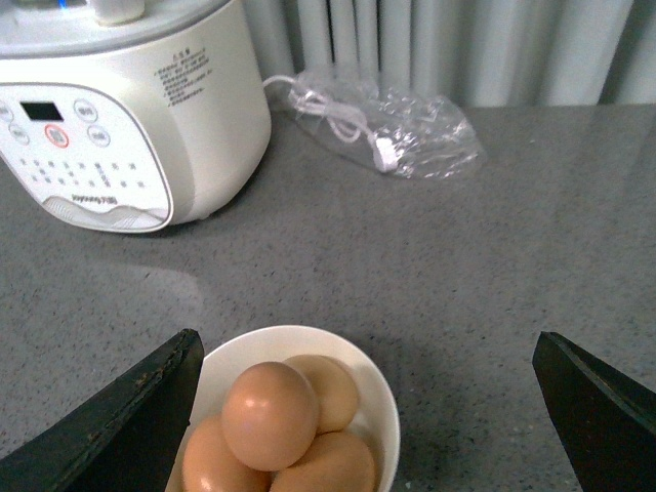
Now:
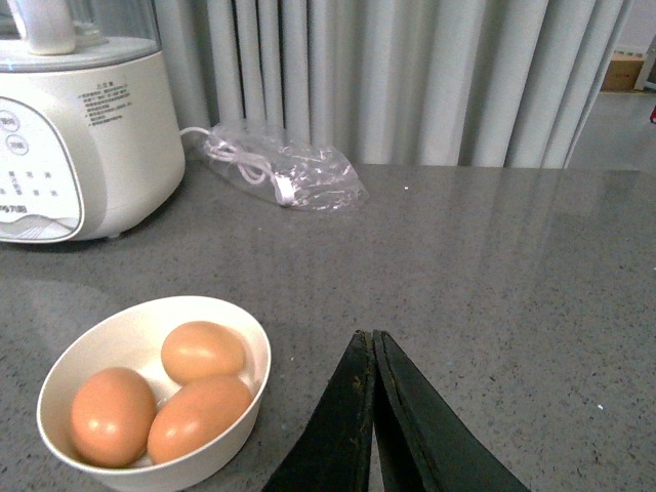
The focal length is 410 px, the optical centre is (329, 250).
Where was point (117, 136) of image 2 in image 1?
[199, 113]
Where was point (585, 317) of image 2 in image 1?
out of view
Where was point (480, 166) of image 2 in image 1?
[631, 104]
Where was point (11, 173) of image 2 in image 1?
[97, 165]
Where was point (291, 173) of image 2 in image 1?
[395, 136]
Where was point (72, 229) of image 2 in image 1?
[162, 219]
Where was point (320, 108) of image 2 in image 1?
[424, 41]
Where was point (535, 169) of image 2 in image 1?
out of view
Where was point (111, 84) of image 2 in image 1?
[187, 52]
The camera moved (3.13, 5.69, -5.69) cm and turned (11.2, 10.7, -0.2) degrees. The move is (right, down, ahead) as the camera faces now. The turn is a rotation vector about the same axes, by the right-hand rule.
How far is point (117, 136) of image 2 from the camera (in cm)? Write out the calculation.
In image 1: (199, 113)
Lens distortion: small
Without the rotation = (199, 113) rotated by (-11.2, -10.7, 0.2) degrees = (117, 190)
Disparity in y = 190 - 136 = 54 px
Pixels from centre = 190 - 250 = -60 px
Depth = (focal length · move down - pixels from centre · move ahead) / disparity = (410 · 5.69 - (-60) · (-5.69)) / 54 = (2332.9 - 341.4) / 54 = 1991.5 / 54 = 36.9 cm
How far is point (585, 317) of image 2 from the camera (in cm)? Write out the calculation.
In image 1: out of view, so can't triangulate
Depth ≈ 33.4 cm
